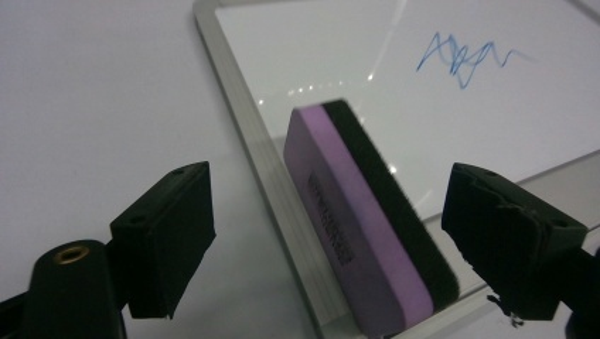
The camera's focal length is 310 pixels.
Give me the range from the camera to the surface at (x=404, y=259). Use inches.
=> 4.7
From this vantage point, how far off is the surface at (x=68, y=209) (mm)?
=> 168
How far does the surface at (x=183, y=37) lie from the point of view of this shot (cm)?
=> 25.1
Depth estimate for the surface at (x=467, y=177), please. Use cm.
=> 8.9
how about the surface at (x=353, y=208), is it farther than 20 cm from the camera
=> no
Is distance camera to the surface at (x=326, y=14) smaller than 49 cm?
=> yes
